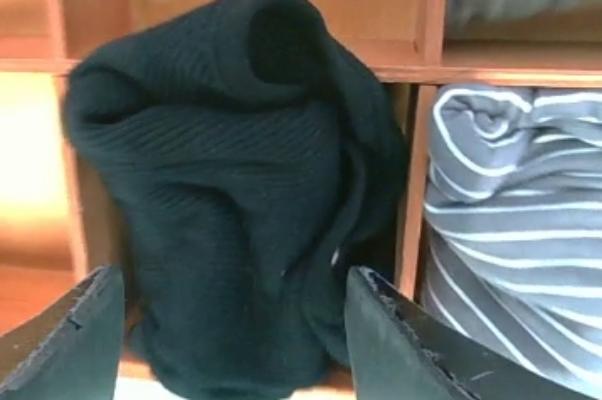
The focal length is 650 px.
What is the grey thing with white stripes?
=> It is a folded piece of striped fabric, possibly clothing.
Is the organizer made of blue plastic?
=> No, it looks like brown wood.
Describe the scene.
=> A wooden organizer with several compartments is seen from above, holding pieces of fabric. A dark, ribbed-looking cloth lies bunched up in the middle, and a striped cloth is folded in the compartment on the right. Two dark gripper fingers reach in from the bottom corners.
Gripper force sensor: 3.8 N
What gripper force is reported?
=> 3.8 N
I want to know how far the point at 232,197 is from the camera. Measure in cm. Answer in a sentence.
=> It's about 15.1 cm away.
